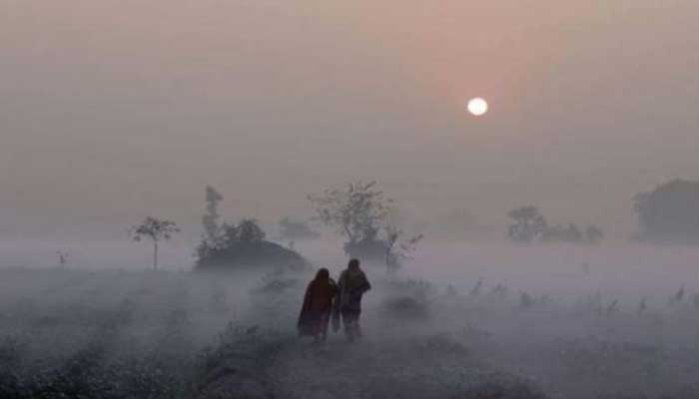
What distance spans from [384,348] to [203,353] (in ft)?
19.4

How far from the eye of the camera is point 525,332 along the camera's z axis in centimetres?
3369

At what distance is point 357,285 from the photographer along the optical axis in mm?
28062

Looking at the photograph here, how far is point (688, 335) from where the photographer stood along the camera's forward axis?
1368 inches

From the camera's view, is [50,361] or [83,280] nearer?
[50,361]

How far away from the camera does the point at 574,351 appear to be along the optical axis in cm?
2864

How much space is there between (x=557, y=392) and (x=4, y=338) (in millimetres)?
18430

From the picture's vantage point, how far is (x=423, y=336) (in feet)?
99.7

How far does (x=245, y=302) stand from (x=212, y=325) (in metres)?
8.44

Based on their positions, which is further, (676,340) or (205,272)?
(205,272)

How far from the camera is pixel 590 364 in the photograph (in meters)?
27.1

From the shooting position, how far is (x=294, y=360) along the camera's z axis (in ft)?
84.1

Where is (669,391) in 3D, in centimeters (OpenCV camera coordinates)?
(930, 558, 2445)

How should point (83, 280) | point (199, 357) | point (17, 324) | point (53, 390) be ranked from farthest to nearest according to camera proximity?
point (83, 280) > point (17, 324) > point (199, 357) > point (53, 390)

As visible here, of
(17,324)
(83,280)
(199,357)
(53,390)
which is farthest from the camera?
(83,280)

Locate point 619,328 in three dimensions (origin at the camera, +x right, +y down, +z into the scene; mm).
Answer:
(11573, 5541, 36062)

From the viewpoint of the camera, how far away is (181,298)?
44750 millimetres

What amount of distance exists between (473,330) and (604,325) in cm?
779

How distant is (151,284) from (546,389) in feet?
117

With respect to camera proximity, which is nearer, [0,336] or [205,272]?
[0,336]

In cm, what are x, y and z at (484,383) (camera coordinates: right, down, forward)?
(371, 505, 2306)

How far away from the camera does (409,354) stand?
27016mm

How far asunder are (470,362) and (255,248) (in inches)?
1690
